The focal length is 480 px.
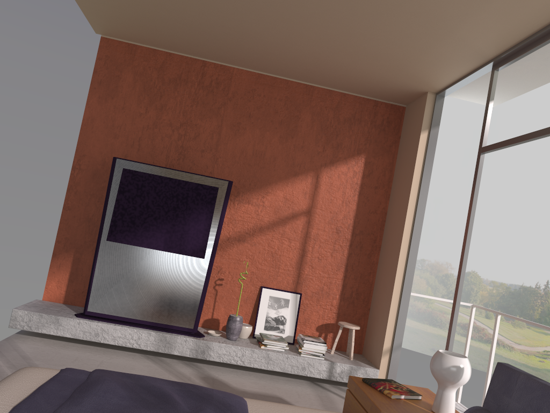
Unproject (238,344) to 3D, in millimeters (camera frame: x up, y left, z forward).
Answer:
(-1356, 361, 4669)

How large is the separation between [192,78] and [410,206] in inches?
107

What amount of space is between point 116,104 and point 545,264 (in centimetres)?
1879

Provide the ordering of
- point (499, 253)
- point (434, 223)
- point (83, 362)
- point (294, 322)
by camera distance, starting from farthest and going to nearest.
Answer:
point (434, 223) > point (499, 253) > point (294, 322) > point (83, 362)

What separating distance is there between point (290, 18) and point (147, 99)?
79.1 inches

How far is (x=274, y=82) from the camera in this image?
5356mm

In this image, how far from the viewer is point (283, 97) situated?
536 centimetres

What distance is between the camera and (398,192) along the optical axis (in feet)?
17.2

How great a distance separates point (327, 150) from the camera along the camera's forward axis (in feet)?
17.7

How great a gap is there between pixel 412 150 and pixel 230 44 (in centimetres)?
218

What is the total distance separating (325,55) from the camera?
453 cm

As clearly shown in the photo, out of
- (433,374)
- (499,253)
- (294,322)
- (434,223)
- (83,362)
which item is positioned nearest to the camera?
(433,374)

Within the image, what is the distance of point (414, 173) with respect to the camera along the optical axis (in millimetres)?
4900

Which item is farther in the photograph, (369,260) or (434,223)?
(434,223)

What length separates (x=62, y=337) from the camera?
15.4 feet

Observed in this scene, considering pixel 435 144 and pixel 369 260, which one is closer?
pixel 435 144

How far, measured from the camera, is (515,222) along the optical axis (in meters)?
19.6

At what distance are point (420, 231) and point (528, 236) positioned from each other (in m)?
16.9

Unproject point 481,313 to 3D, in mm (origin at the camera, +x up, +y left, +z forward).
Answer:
(-4426, -8573, 19772)

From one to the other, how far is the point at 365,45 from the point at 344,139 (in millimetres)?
1422

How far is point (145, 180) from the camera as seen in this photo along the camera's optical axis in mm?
4748

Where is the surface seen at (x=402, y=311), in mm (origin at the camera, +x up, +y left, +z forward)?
(-1057, -1279, 4795)

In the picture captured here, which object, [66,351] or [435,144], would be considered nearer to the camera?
[66,351]
